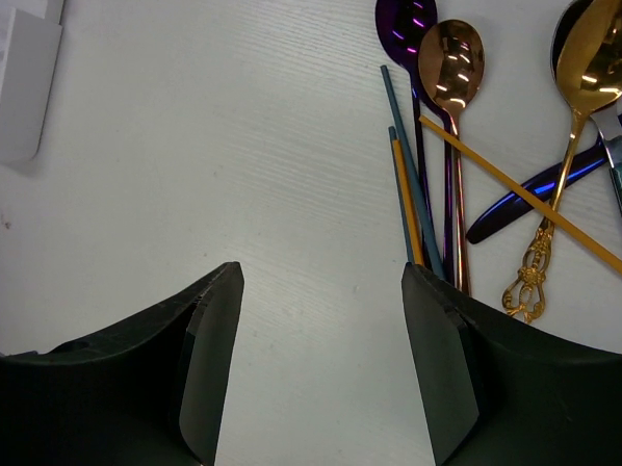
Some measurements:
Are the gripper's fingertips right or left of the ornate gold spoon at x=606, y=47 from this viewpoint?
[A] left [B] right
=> A
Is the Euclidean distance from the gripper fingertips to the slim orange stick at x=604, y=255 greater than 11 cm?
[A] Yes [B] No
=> A
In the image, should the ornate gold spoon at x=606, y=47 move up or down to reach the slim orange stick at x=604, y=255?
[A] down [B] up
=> A
